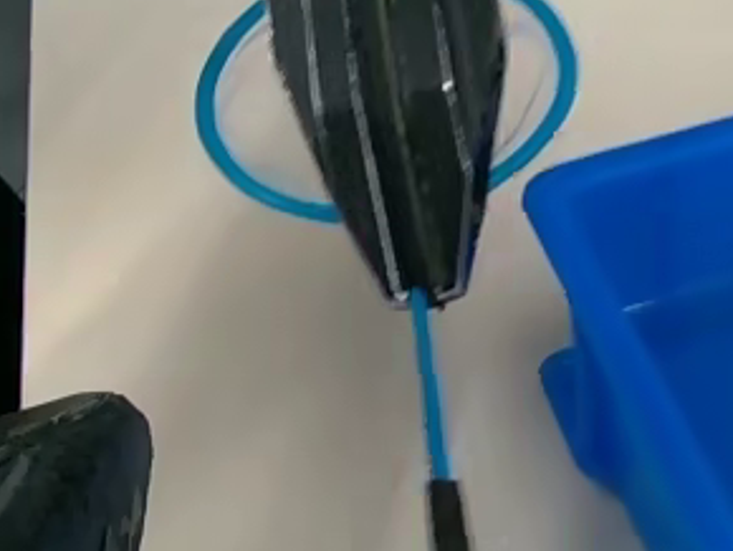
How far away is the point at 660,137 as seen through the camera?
25.1 centimetres

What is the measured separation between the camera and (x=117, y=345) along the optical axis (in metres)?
0.342

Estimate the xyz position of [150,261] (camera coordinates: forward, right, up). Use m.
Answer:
(0.364, -0.077, 0.005)

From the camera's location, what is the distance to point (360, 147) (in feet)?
0.476

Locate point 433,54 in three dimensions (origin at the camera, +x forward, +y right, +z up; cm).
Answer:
(14.5, 1.0, 3.2)

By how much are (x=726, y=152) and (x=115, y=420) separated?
197mm

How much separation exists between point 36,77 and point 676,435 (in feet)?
1.178

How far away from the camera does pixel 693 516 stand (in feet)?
0.602

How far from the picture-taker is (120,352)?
0.339 meters

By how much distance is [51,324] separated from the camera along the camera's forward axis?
1.168 feet

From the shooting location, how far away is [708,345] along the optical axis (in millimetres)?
274

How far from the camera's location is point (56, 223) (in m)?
0.390

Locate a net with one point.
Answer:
(438, 486)

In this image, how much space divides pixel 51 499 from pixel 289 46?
0.322 ft
